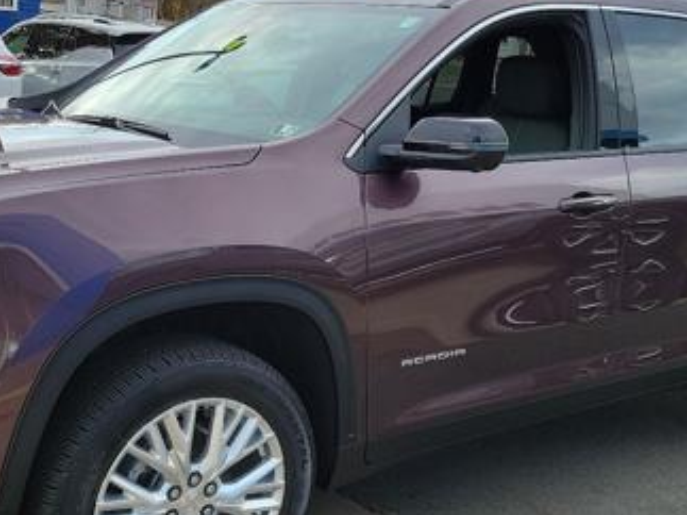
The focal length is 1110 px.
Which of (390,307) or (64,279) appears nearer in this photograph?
(64,279)

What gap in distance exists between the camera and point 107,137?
319 cm

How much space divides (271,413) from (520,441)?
2043 mm

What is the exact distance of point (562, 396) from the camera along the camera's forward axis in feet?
12.4

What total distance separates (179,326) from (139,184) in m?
0.40

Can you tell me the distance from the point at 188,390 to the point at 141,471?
0.24 meters

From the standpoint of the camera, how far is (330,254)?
9.77 ft

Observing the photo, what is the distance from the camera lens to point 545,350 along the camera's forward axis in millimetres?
3644

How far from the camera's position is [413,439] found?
132 inches

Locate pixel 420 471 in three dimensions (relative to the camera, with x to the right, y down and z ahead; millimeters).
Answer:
(295, 828, 4308)

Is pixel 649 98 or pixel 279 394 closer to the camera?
pixel 279 394

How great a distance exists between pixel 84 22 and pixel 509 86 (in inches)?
393

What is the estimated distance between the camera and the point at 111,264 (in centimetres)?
258

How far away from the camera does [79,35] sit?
1293 centimetres

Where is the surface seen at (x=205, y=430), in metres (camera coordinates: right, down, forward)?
(-0.36, 0.45, 2.85)

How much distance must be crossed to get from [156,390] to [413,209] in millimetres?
936

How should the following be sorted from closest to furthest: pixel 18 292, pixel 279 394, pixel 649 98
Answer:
pixel 18 292 < pixel 279 394 < pixel 649 98

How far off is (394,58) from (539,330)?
99 cm

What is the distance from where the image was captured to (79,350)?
8.36 ft

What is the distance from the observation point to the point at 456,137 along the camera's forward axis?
303 centimetres

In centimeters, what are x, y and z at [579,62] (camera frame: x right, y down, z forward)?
(81, -67, 388)

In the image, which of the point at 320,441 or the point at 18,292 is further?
the point at 320,441

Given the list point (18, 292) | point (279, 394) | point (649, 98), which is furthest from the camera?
point (649, 98)
